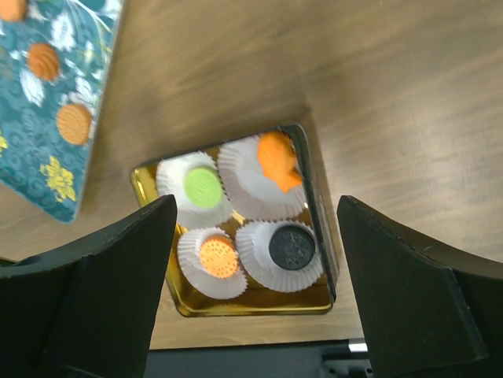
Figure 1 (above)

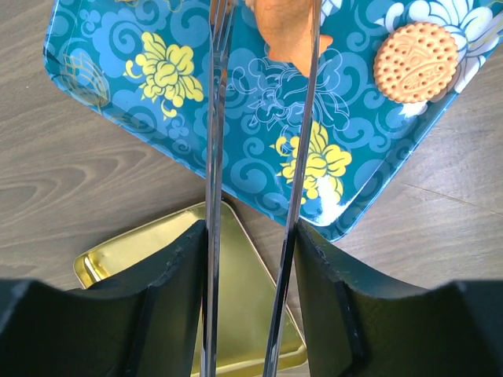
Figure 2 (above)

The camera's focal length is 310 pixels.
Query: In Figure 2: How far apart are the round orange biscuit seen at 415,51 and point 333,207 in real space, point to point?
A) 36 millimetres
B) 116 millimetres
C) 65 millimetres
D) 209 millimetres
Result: B
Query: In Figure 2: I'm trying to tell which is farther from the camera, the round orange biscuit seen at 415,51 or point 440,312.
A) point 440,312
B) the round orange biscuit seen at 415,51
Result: B
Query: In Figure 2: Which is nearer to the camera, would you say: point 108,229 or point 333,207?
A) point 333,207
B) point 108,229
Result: A
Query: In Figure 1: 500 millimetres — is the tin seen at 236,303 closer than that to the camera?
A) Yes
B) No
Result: A
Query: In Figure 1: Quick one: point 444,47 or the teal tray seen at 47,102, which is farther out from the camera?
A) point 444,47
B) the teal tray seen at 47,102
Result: B
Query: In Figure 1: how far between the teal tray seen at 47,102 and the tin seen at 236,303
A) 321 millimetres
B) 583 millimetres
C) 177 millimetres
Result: A
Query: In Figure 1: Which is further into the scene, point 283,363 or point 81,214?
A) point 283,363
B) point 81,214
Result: B
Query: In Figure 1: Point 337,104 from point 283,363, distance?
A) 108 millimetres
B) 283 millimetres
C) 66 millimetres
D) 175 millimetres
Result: B
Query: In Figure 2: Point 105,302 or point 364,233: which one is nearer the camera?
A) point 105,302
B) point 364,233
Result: A
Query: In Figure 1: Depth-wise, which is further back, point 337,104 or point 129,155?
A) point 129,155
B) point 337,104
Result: A
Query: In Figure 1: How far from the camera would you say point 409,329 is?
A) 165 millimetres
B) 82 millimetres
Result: B
